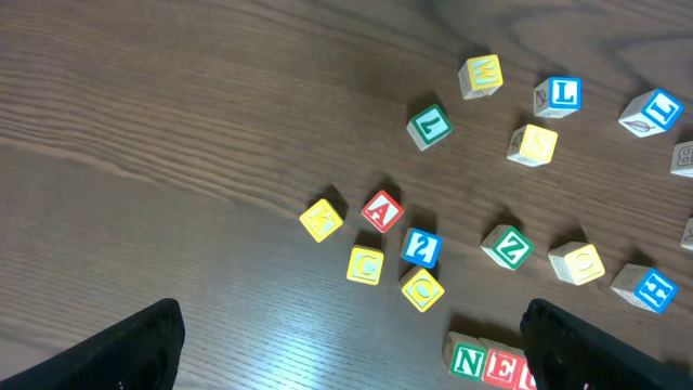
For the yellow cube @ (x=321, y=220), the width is 3.0cm.
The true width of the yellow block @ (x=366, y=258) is 2.9cm.
